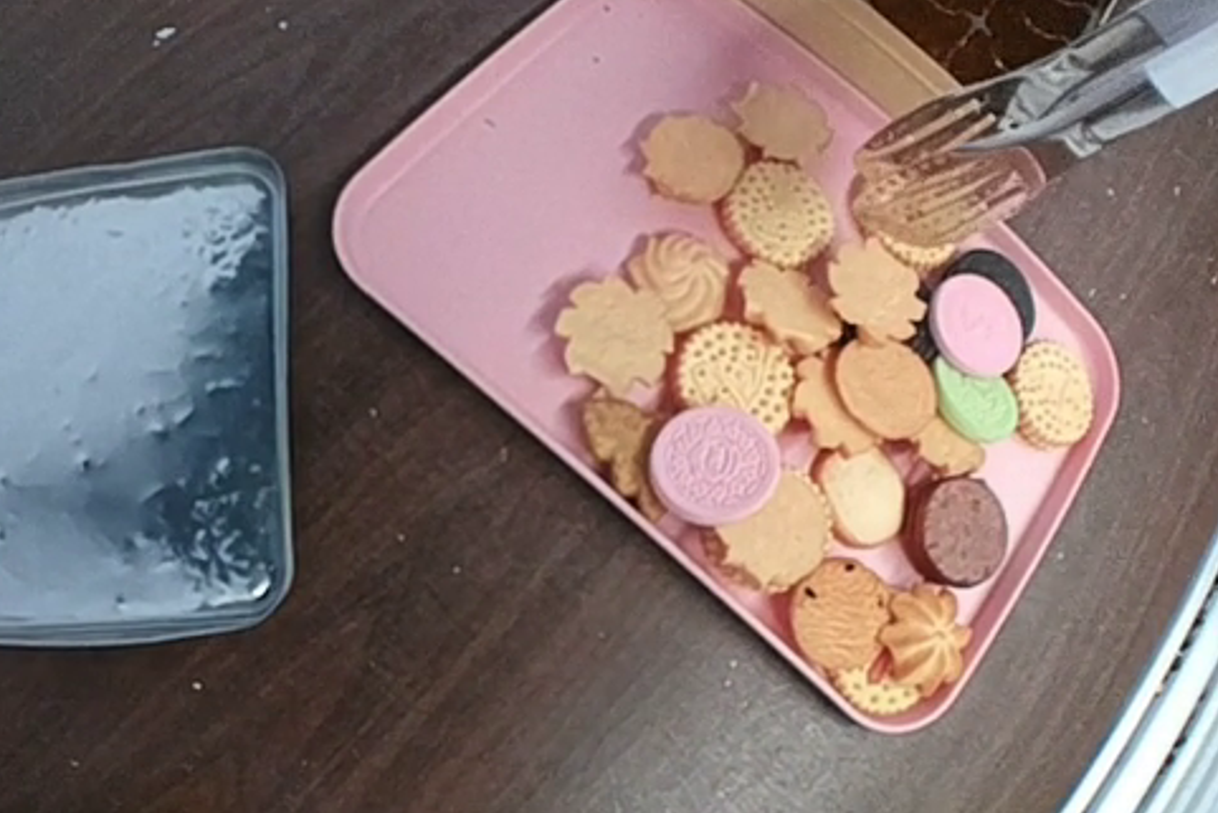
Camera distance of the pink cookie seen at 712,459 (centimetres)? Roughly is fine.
28

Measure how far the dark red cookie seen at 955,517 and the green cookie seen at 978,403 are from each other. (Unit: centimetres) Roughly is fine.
5

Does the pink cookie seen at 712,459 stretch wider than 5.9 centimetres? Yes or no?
No

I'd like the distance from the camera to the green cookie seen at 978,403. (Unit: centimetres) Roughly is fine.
30

